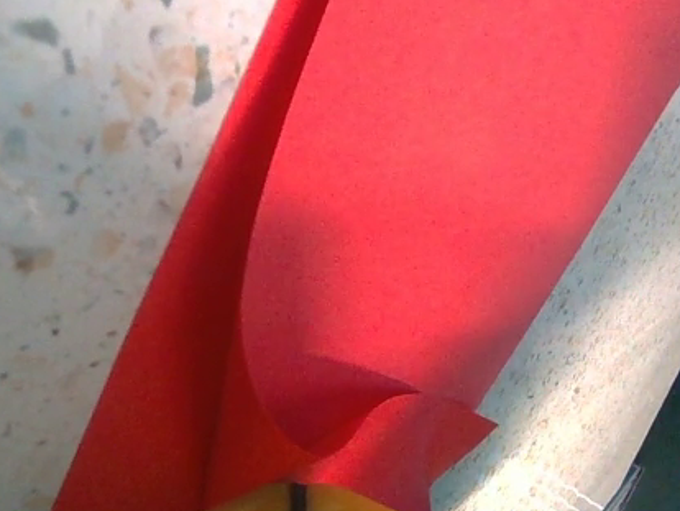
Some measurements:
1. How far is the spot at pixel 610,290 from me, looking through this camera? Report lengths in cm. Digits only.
20.8
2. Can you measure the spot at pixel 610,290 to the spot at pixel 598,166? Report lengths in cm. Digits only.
8.1
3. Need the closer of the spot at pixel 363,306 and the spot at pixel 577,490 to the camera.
spot at pixel 363,306
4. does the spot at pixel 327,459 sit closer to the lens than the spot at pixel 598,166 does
yes
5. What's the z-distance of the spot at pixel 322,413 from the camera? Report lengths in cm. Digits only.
9.0
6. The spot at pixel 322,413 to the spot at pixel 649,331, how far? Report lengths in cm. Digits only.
26.4
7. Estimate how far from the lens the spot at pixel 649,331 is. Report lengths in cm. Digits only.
30.9
